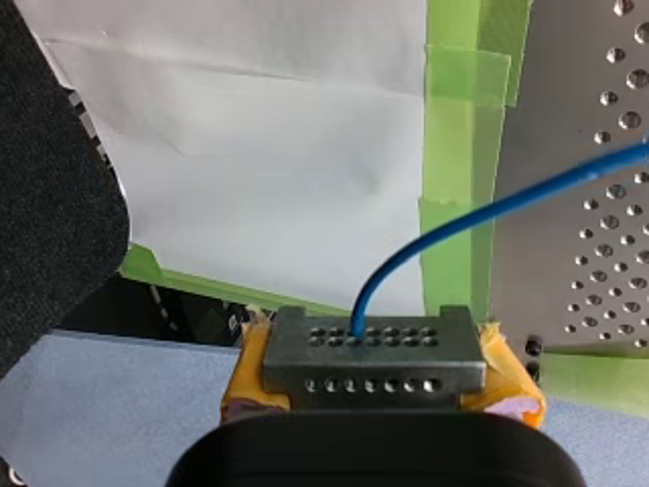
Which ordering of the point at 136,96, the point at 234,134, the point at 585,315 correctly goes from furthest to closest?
the point at 136,96, the point at 234,134, the point at 585,315

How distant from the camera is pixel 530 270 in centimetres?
34.7

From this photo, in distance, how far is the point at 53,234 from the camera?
476mm

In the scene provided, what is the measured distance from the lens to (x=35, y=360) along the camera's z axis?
1.780ft

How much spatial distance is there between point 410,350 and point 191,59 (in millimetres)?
287

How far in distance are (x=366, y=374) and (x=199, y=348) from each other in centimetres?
38.5

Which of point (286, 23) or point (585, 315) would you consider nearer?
point (286, 23)

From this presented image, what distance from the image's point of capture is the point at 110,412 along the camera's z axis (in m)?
0.566

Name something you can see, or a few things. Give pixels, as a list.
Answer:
- blue cable [579,177]

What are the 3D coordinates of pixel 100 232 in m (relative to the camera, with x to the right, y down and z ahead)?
(-0.180, -0.009, 0.508)

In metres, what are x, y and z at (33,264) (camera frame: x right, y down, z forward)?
(-0.215, 0.016, 0.467)

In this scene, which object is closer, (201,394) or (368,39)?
(368,39)

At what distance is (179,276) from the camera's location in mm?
525

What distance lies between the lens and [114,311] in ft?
2.639

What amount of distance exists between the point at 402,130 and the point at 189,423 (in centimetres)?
35.2

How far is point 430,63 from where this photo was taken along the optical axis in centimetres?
28.4

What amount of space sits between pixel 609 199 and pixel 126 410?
0.447 metres

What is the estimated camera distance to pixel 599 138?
27.6cm
